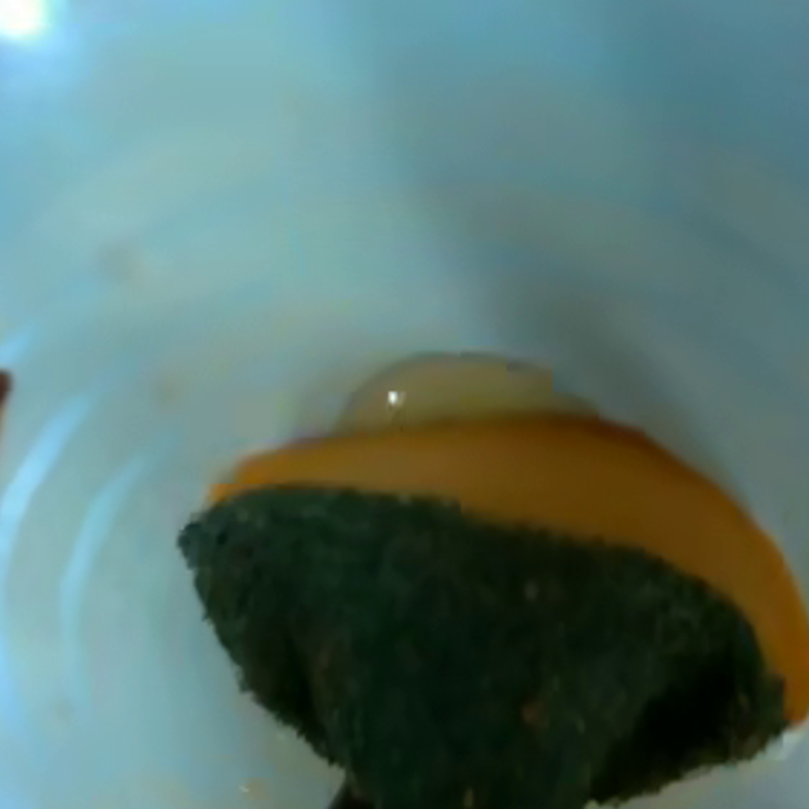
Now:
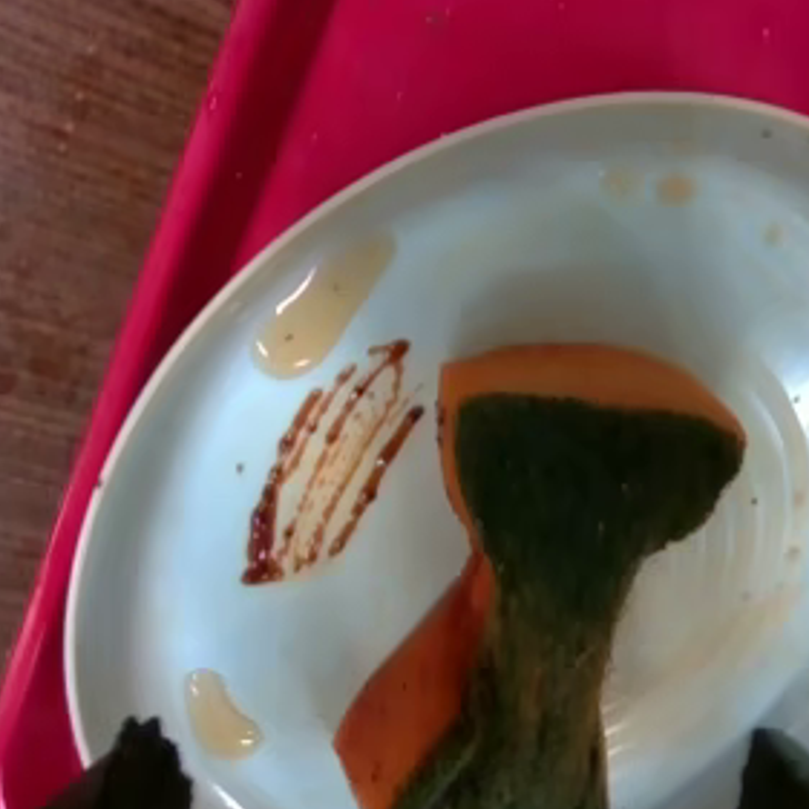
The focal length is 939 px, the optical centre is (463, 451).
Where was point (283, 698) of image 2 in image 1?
out of view
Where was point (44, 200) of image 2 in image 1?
out of view
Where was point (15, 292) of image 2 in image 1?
out of view
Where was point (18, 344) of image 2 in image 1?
out of view
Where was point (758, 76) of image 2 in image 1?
out of view
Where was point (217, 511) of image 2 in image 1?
out of view
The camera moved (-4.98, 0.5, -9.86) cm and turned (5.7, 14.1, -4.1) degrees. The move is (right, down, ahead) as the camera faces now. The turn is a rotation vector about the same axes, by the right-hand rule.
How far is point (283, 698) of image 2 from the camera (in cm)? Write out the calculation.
Same point in image 1: out of view, so can't triangulate
Depth by eye ≈ 18.3 cm
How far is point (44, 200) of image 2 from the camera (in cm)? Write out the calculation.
Same point in image 1: out of view, so can't triangulate
Depth by eye ≈ 13.7 cm
